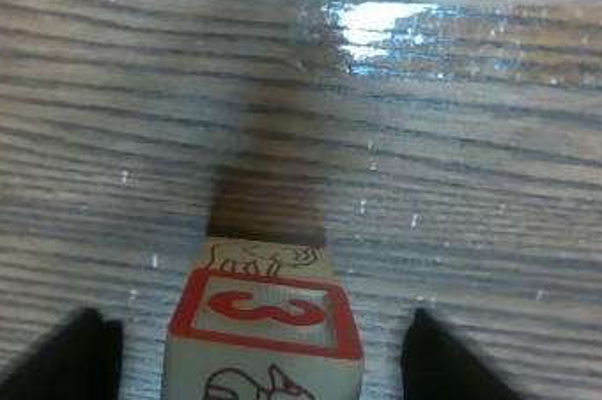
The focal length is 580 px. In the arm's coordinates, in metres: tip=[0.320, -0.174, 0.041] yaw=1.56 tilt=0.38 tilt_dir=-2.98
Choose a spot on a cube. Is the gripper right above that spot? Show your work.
Cube: pixel (264, 358)
Where the gripper would land: (235, 342)
Offset right in the image ≈ 0.005 m
Offset up in the image ≈ 0.002 m
Image right, in the arm's axes = (cos(yaw), sin(yaw)) = (cos(1.56), sin(1.56)) = (0.011, 1.000)
Image up, in the arm's axes = (-sin(yaw), cos(yaw)) = (-1.000, 0.011)
Move = offset right × image right + offset up × image up = 0.005 × (0.011, 1.000) + 0.002 × (-1.000, 0.011) = (-0.002, 0.005) m
Target = tip + move = (0.320, -0.174) + (-0.002, 0.005) = (0.318, -0.169) m
Length of the move = √((-0.002)² + 0.005²) = 0.005 m
Lined up (within 0.02 m)? 0.005 < 0.02, so yes
